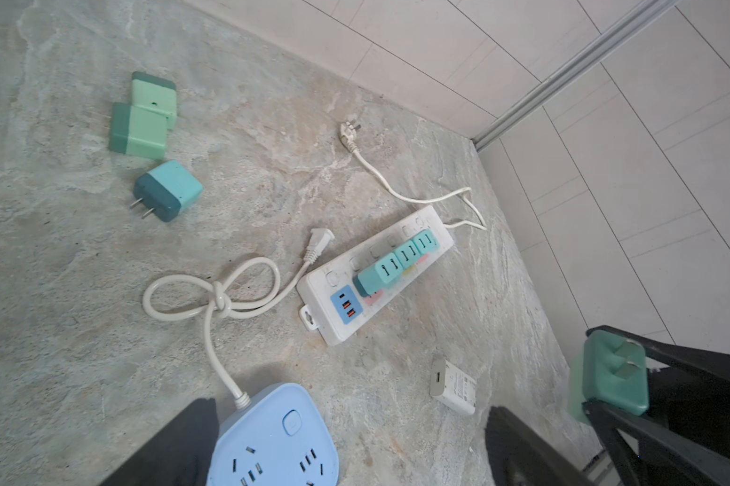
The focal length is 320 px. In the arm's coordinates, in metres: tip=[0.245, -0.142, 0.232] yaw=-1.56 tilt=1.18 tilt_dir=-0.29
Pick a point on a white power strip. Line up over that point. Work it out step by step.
White power strip: at (328, 288)
Going straight down, the gripper lands at: (188, 442)
Gap right in the picture ≈ 0.097 m
Gap up in the picture ≈ 0.134 m
Picture right, in the arm's axes = (cos(yaw), sin(yaw)) = (cos(-1.56), sin(-1.56)) = (0.011, -1.000)
Picture up, in the arm's axes = (-sin(yaw), cos(yaw)) = (1.000, 0.011)
Move = gap right * picture right + gap up * picture up = 0.097 * (0.011, -1.000) + 0.134 * (1.000, 0.011) = (0.135, -0.096) m
Target = tip + move = (0.245, -0.142) + (0.135, -0.096) = (0.380, -0.238) m
Distance to move = sqrt(0.135^2 + (-0.096)^2) = 0.166 m
Lined up to begin with (within 0.02 m)? 0.166 >= 0.02, so no
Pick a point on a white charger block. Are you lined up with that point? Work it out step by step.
White charger block: at (453, 386)
Going straight down, the gripper lands at: (188, 442)
Gap right in the picture ≈ 0.293 m
Gap up in the picture ≈ 0.063 m
Picture right, in the arm's axes = (cos(yaw), sin(yaw)) = (cos(-1.56), sin(-1.56)) = (0.011, -1.000)
Picture up, in the arm's axes = (-sin(yaw), cos(yaw)) = (1.000, 0.011)
Move = gap right * picture right + gap up * picture up = 0.293 * (0.011, -1.000) + 0.063 * (1.000, 0.011) = (0.066, -0.292) m
Target = tip + move = (0.245, -0.142) + (0.066, -0.292) = (0.311, -0.434) m
Distance to move = sqrt(0.066^2 + (-0.292)^2) = 0.299 m
Lined up (within 0.02 m)? 0.299 >= 0.02, so no
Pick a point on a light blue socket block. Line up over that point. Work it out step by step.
Light blue socket block: at (384, 270)
Going straight down, the gripper lands at: (188, 442)
Gap right in the picture ≈ 0.143 m
Gap up in the picture ≈ 0.149 m
Picture right, in the arm's axes = (cos(yaw), sin(yaw)) = (cos(-1.56), sin(-1.56)) = (0.011, -1.000)
Picture up, in the arm's axes = (-sin(yaw), cos(yaw)) = (1.000, 0.011)
Move = gap right * picture right + gap up * picture up = 0.143 * (0.011, -1.000) + 0.149 * (1.000, 0.011) = (0.151, -0.141) m
Target = tip + move = (0.245, -0.142) + (0.151, -0.141) = (0.396, -0.283) m
Distance to move = sqrt(0.151^2 + (-0.141)^2) = 0.207 m
Lined up to begin with (within 0.02 m)? 0.207 >= 0.02, so no
